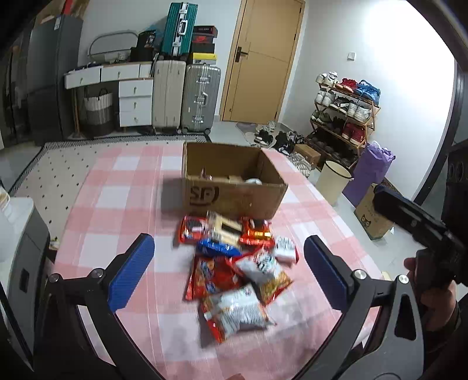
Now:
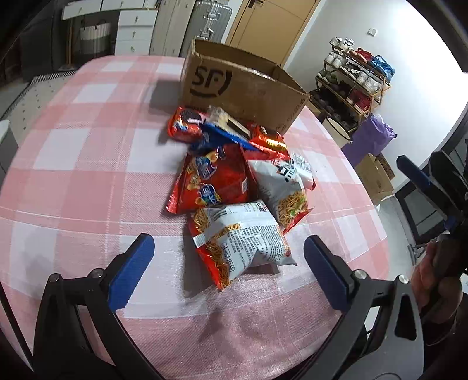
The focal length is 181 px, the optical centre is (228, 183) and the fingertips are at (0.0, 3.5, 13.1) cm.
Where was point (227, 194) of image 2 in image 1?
[224, 285]
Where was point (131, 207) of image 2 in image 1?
[162, 298]
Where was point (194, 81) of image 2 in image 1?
[191, 196]
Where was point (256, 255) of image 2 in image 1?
[240, 324]
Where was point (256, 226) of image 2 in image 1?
[241, 307]
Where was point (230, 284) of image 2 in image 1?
[228, 339]
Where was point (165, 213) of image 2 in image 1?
[185, 300]
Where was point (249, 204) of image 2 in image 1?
[238, 291]
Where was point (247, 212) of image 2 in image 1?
[235, 299]
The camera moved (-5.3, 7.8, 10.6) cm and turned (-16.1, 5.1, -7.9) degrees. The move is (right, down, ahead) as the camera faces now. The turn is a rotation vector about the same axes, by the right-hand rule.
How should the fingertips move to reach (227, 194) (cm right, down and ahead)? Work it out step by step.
Match in image 1: (224, 285)
Lens distortion: too large to triangulate
Depth ≈ 21.3 cm
Right of the camera = (x - centre x) × depth / focal length = (227 - 228) × 21.3 / 181 = -0.1 cm
Down from the camera = (y - centre y) × depth / focal length = (194 - 183) × 21.3 / 181 = 1.3 cm
Offset = (right, down, depth) - fingertips = (-0.1, 1.3, 21.3) - (0.0, 3.5, 13.1) = (-0.1, -2.2, 8.2) cm
Between the fingers? no
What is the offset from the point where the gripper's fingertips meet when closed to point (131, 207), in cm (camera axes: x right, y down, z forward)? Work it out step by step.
Match in image 1: (162, 298)
Lens distortion: too large to triangulate
Depth ≈ 19.5 cm
Right of the camera ≈ -11.8 cm
Down from the camera ≈ 2.9 cm
Offset = (right, down, depth) - fingertips = (-11.8, 2.9, 19.5) - (0.0, 3.5, 13.1) = (-11.8, -0.6, 6.4) cm
Between the fingers? no
